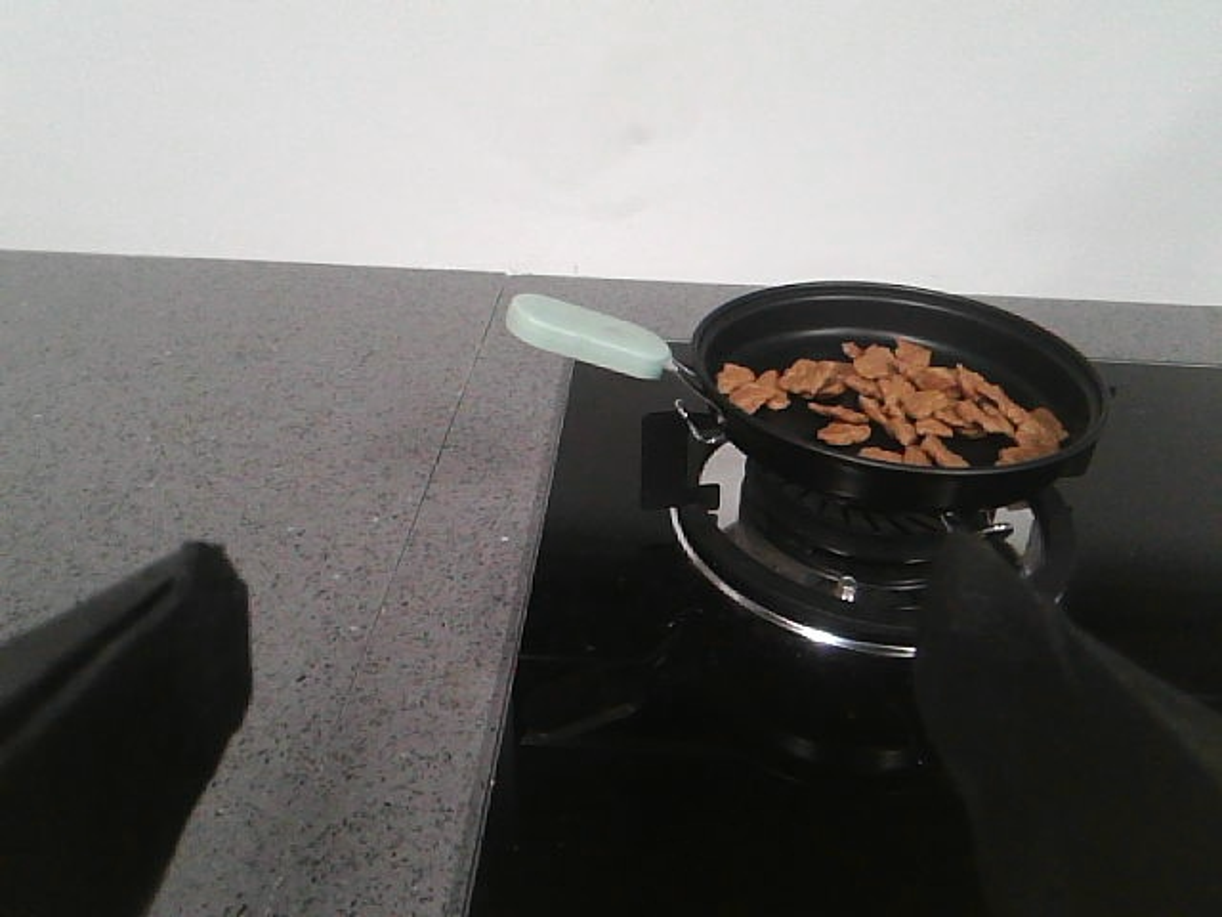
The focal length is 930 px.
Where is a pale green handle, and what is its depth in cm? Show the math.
Pixel: (558, 325)
Edges: (509, 311), (669, 361)
Span in the image = √((669 − 509)² + (361 − 311)²) = 168 px
Actual span ≈ 6.4 cm
Depth = focal length × actual span ÷ span in the image = 930 × 6.4 ÷ 168 = 35.4 cm
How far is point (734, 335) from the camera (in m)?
0.437
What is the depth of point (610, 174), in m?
0.637
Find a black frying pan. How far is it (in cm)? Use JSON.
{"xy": [760, 329], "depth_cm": 44.9}
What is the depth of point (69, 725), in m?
0.069
